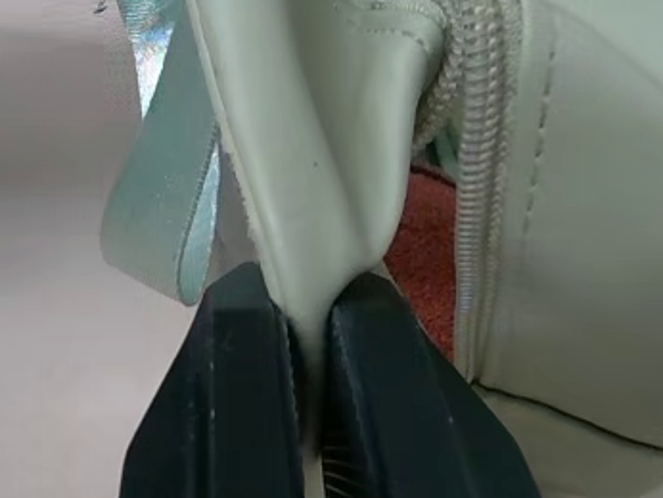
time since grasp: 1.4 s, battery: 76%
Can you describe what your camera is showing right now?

My two dark gripper fingers are pinching a fold of smooth, pale green material beside an open zipper, with something reddish-brown visible through the gap and a teal strap to the left.

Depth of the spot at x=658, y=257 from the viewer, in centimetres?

10.4

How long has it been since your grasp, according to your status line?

1.4 s

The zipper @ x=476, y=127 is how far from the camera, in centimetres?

8.8

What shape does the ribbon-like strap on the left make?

It bends into a folded loop with a rounded lower end.

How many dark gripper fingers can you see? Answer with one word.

Two

